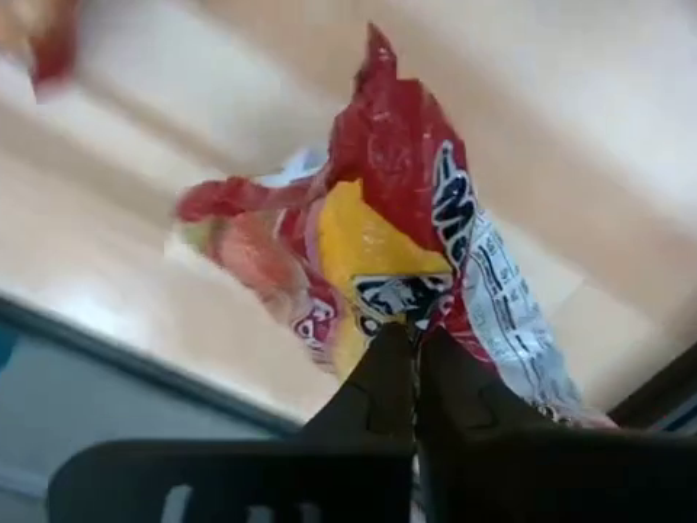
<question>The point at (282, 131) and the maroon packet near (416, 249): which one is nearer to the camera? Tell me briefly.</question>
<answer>That would be the maroon packet near (416, 249).</answer>
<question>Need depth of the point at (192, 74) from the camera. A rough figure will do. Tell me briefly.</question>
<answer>That's 0.15 m.</answer>
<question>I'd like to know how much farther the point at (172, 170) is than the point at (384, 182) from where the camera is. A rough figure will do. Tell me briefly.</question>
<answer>Estimated 0.06 m.</answer>
